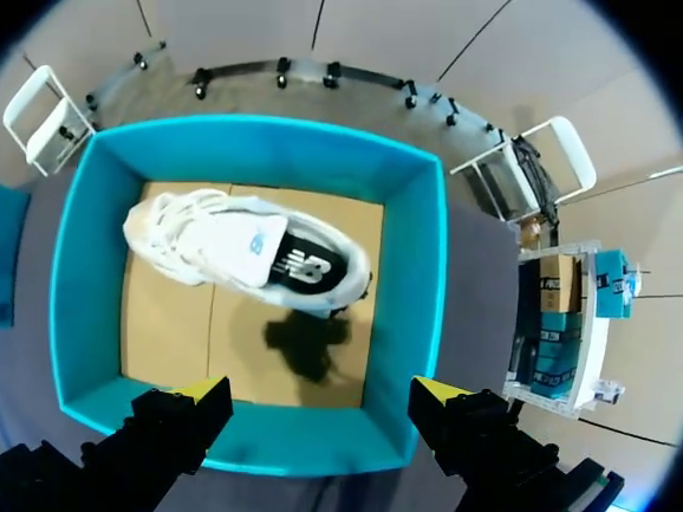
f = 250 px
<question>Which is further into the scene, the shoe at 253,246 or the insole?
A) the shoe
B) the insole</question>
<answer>B) the insole</answer>
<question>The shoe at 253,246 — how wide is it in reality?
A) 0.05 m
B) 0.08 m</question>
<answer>B) 0.08 m</answer>
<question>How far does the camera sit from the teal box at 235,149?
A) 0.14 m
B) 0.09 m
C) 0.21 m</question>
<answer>C) 0.21 m</answer>
